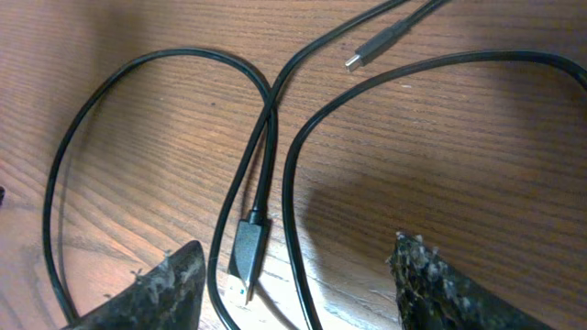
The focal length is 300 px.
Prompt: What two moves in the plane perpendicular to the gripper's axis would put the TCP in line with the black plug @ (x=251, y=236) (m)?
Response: left: 0.019 m, down: 0.021 m

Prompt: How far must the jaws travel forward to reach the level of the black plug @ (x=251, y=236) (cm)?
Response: 4.5 cm

